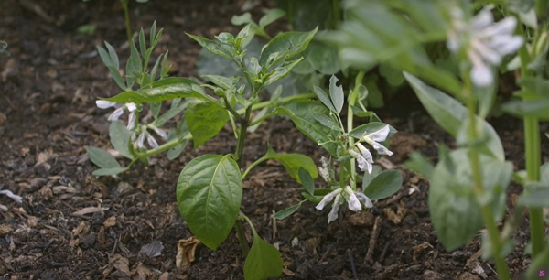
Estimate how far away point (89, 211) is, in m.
1.25
